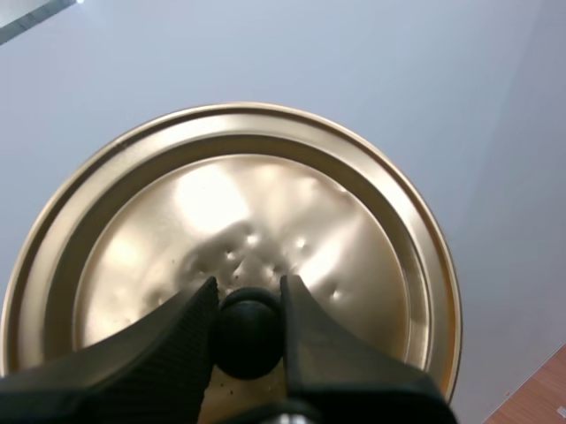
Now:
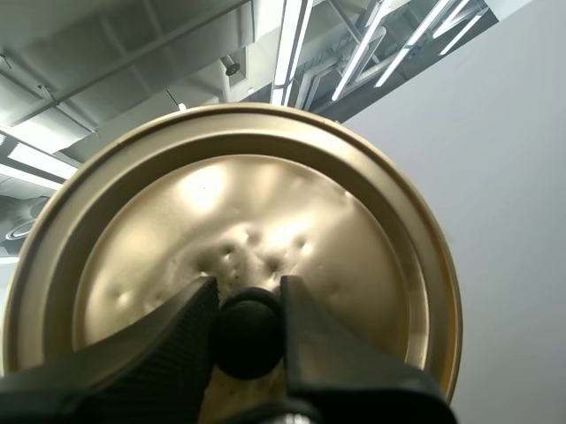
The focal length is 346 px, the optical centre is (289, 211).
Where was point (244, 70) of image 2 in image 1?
out of view
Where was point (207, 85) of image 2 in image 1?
out of view
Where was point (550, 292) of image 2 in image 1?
[458, 162]
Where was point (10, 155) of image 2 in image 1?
out of view
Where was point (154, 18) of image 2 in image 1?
out of view
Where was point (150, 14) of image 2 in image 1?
out of view
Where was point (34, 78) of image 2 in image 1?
out of view
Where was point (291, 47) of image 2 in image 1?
out of view
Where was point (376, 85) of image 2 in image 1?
out of view
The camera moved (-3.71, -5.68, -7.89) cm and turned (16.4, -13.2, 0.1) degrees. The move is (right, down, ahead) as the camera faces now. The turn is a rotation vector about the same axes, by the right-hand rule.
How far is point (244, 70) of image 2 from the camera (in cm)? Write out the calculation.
Same point in image 1: out of view, so can't triangulate
Estimated depth ≈ 277.1 cm
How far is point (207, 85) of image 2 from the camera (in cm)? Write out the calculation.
Same point in image 1: out of view, so can't triangulate
Estimated depth ≈ 270.9 cm
